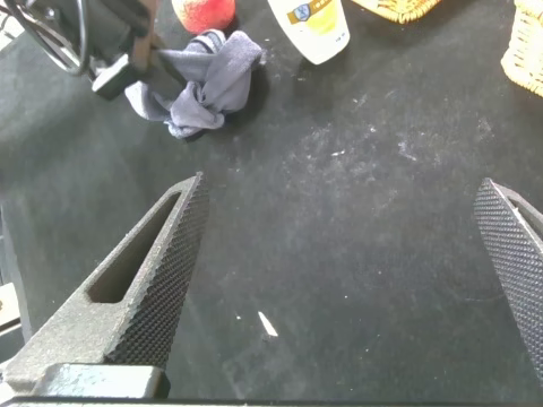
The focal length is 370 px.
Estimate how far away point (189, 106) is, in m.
0.342
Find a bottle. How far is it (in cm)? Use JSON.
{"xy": [312, 22], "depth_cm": 32.9}
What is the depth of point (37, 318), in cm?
34.4
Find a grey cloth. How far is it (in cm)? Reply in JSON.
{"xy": [217, 61], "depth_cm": 34.9}
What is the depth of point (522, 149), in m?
0.265
